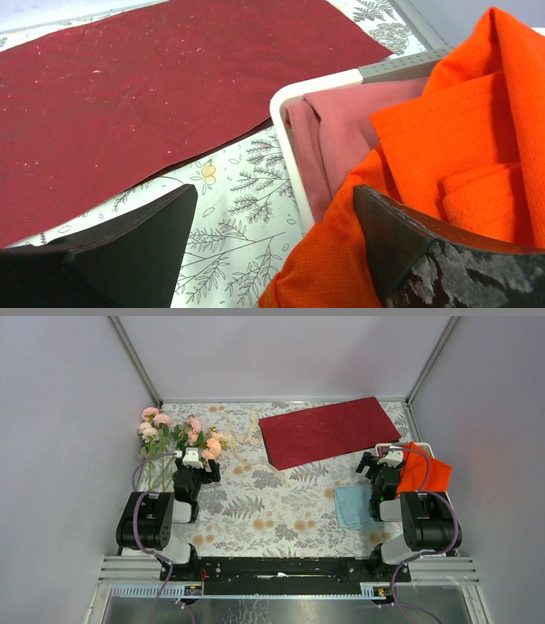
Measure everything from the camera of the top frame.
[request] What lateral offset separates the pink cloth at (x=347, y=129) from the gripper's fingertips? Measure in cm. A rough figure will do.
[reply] Right by 4 cm
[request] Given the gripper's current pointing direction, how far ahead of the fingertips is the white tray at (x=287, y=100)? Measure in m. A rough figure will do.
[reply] About 0.06 m
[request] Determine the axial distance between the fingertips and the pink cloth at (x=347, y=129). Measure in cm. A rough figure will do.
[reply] About 4 cm
